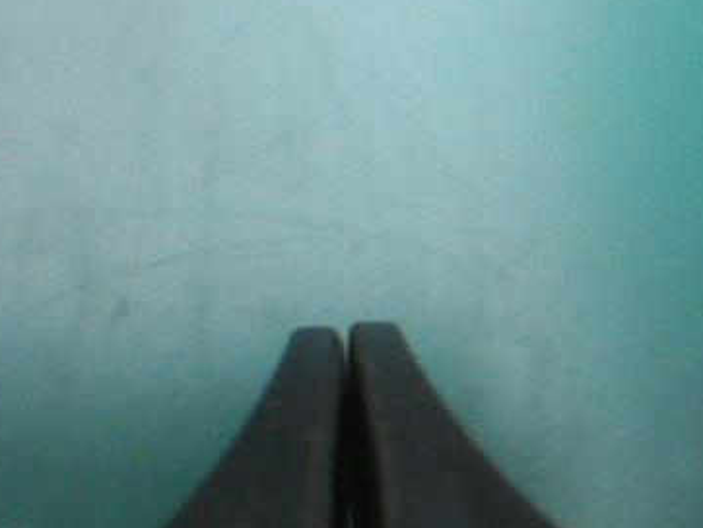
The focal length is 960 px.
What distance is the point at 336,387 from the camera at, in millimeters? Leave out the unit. 103
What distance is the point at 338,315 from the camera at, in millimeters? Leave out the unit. 382
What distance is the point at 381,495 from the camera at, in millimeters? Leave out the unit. 84
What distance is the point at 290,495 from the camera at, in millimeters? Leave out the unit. 82
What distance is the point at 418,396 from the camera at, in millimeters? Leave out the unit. 100
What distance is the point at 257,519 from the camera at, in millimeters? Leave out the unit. 79
